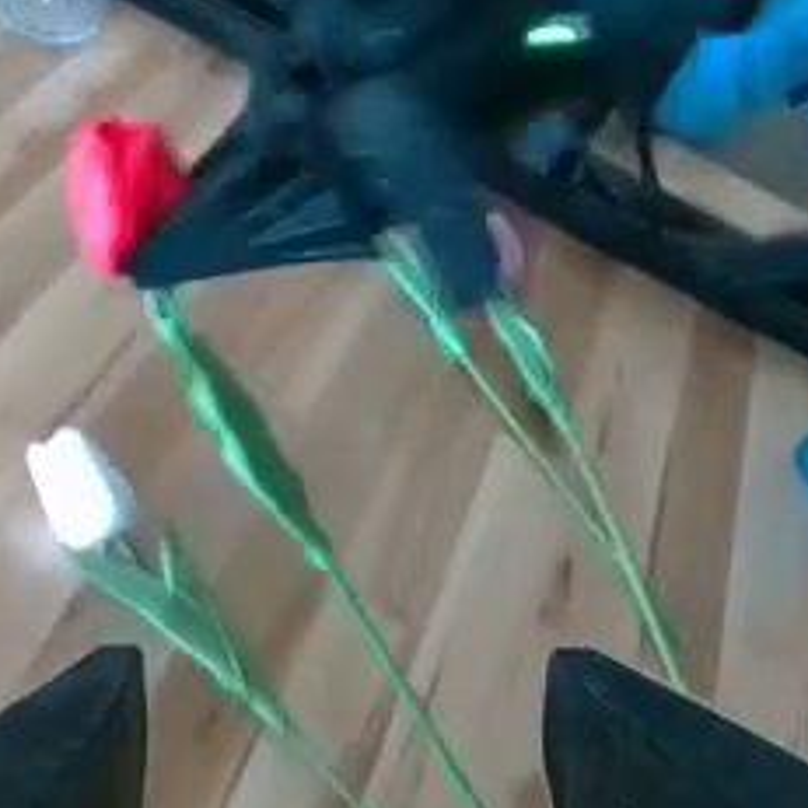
width (the red tulip at (x=120, y=166)) ... 4 cm
